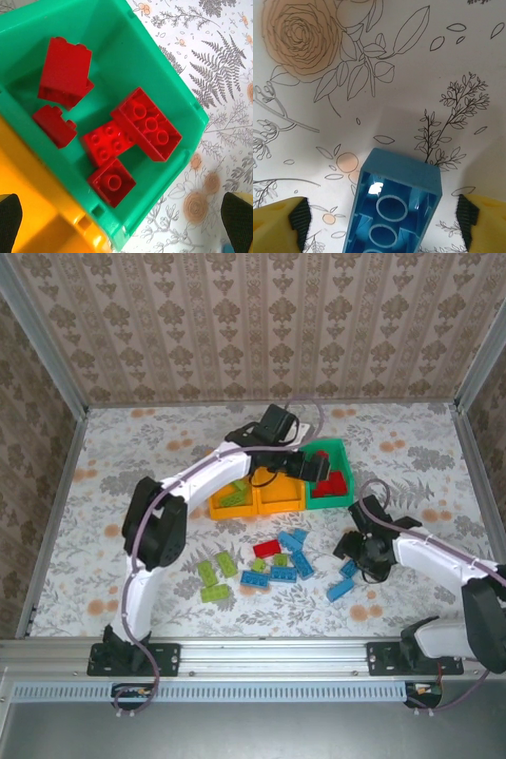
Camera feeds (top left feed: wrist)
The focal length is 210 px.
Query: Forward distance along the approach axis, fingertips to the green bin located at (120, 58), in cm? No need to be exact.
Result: 12 cm along the approach axis.
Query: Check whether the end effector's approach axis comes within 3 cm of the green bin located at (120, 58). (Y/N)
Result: N
